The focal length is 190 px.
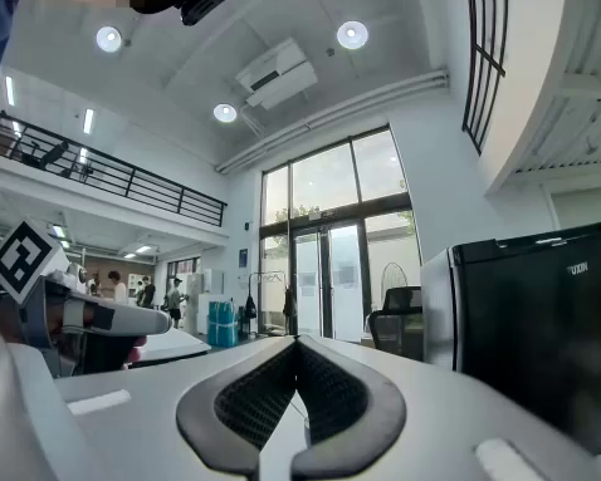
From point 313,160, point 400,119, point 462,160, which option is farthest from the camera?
point 313,160

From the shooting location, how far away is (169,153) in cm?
405.0

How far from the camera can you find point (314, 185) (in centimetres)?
430.7

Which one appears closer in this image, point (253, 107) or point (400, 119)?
point (400, 119)

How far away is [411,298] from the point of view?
112.0 centimetres

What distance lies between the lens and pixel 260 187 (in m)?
5.127

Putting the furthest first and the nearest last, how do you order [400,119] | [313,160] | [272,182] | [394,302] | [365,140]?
[272,182] → [313,160] → [365,140] → [400,119] → [394,302]

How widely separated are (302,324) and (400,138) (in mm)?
4176

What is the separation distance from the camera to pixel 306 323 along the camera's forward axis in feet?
12.153

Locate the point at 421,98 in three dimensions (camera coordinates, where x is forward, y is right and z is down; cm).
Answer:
(296.5, 245.9, -287.8)

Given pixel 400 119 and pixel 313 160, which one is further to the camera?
pixel 313 160

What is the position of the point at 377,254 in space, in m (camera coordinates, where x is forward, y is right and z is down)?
(3.269, 1.385, 0.244)

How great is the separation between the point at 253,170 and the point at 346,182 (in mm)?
2735

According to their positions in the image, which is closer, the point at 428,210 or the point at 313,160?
the point at 428,210

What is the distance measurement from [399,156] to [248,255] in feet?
12.824

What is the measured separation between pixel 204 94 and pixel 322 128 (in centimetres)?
300.2

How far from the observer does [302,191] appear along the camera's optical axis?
14.639 ft

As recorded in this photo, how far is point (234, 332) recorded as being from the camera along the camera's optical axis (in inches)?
138.00

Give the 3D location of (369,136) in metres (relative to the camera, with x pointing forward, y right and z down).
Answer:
(3.827, 1.530, -2.327)

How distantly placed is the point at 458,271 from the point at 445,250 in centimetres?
4.6

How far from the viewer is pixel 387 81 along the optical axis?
10.159ft

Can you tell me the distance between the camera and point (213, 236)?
4.793 metres

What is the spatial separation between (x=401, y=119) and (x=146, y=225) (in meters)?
5.736
